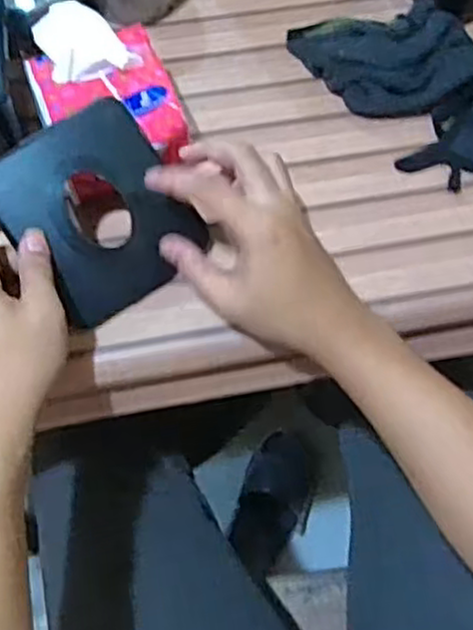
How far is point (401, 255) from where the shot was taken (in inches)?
20.33

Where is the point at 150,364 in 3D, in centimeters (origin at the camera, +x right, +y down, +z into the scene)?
(-5.9, 3.2, 50.1)

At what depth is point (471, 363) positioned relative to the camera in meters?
1.23

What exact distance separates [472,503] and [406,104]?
1.027 ft

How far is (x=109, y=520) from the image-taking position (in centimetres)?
59.2

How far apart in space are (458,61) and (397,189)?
0.12 metres

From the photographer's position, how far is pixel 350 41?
0.57m

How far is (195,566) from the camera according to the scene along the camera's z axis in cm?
59.4

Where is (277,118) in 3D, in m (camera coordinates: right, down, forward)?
(0.034, -0.162, 0.577)

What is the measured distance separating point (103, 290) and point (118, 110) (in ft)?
0.41

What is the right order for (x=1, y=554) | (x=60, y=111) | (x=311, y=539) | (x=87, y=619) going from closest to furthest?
(x=1, y=554) → (x=60, y=111) → (x=87, y=619) → (x=311, y=539)

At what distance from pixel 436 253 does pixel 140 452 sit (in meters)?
0.29

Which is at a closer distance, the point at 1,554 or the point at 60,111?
the point at 1,554

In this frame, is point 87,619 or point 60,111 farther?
point 87,619

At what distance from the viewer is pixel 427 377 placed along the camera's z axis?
17.01 inches

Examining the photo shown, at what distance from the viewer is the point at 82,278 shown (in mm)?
500

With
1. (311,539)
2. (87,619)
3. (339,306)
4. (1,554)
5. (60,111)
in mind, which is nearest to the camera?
(1,554)

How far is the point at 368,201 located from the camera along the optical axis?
0.54m

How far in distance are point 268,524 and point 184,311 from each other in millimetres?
687

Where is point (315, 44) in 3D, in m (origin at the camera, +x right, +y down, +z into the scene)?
(0.066, -0.225, 0.581)

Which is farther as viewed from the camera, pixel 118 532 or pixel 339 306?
pixel 118 532

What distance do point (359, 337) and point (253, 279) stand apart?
0.07 m

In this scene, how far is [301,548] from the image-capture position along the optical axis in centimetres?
114.8
